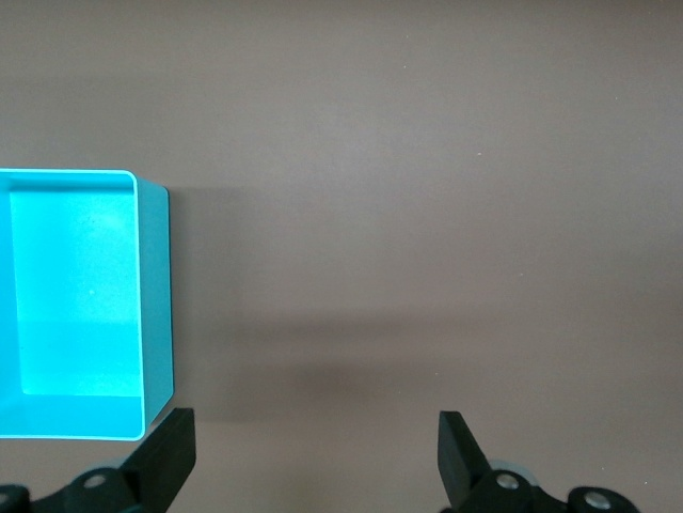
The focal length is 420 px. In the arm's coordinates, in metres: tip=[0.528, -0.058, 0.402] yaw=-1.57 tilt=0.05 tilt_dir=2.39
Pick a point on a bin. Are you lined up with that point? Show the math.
Bin: at (155, 290)
Going straight down, the gripper lands at: (347, 269)
Offset right in the image ≈ -0.242 m
Offset up in the image ≈ -0.015 m
Image right, in the arm's axes = (cos(yaw), sin(yaw)) = (cos(-1.57), sin(-1.57)) = (0.001, -1.000)
Image up, in the arm's axes = (-sin(yaw), cos(yaw)) = (1.000, 0.001)
Move = offset right * image right + offset up * image up = -0.242 * (0.001, -1.000) + (-0.015) * (1.000, 0.001) = (-0.015, 0.242) m
Goal = tip + move = (0.528, -0.058) + (-0.015, 0.242) = (0.513, 0.184) m
Distance to move = sqrt((-0.015)^2 + 0.242^2) = 0.242 m
Lined up (within 0.02 m)? 0.242 >= 0.02, so no
